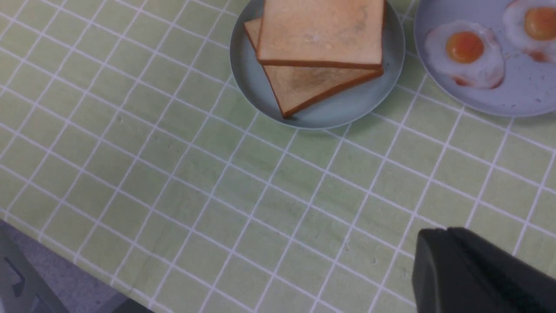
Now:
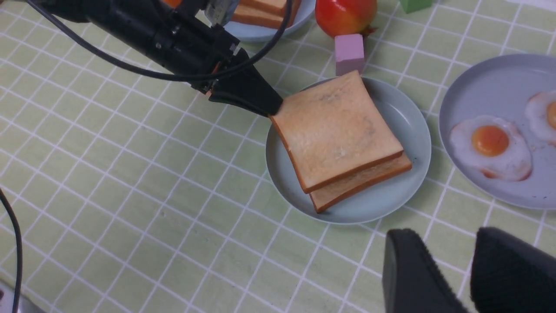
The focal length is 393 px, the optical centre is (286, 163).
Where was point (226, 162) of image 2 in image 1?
[186, 65]
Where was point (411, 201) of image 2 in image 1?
[380, 108]
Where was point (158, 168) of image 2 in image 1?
[112, 70]
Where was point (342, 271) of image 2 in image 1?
[307, 177]
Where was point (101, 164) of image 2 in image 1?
[48, 65]
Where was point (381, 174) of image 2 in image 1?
[351, 79]
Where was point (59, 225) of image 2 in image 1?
[6, 131]
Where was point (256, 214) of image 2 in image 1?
[220, 121]
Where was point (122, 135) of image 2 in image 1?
[70, 33]
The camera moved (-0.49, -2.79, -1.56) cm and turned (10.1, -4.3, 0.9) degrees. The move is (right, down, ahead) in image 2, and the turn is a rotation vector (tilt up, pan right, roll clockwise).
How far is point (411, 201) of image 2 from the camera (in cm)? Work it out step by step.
Same point in image 1: (380, 108)
Lens distortion: small
Corrected for the turn = (380, 108) rotated by (-10.1, 4.3, -0.9) degrees = (410, 176)
Parallax in y = 176 - 201 = -25 px
Pixels from centre = 176 - 163 = 13 px
Depth = (focal length * move down - pixels from centre * move ahead) / parallax = (393 * (-2.79) - 13 * (-1.56)) / (-25) = (-1096.47 - (-20.28)) / (-25) = -1076.19 / (-25) = 43.0 cm
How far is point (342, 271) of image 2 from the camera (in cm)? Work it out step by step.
Same point in image 1: (307, 177)
Lens distortion: small
Corrected for the turn = (307, 177) rotated by (-10.1, 4.3, -0.9) degrees = (338, 247)
Parallax in y = 247 - 271 = -24 px
Pixels from centre = 247 - 163 = 84 px
Depth = (focal length * move down - pixels from centre * move ahead) / parallax = (393 * (-2.79) - 84 * (-1.56)) / (-24) = (-1096.47 - (-131.04)) / (-24) = -965.43 / (-24) = 40.2 cm
